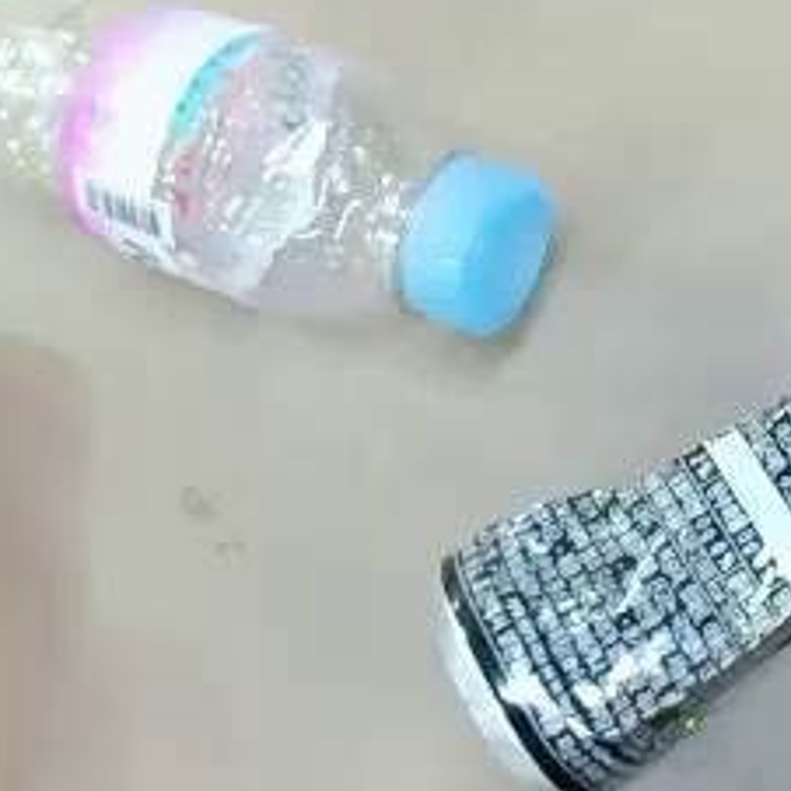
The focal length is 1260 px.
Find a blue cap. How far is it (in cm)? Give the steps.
Location: (477, 246)
Endpoints: (437, 320), (512, 170)
Apparent size = √((512 - 437)² + (320 - 170)²) = 168 px
Real size ≈ 3.1 cm
Distance = focal length · real size / apparent size = 1260 · 3.1 / 168 = 23.2 cm
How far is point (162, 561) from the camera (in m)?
0.268
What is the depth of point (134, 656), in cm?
26.7
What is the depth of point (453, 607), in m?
0.203
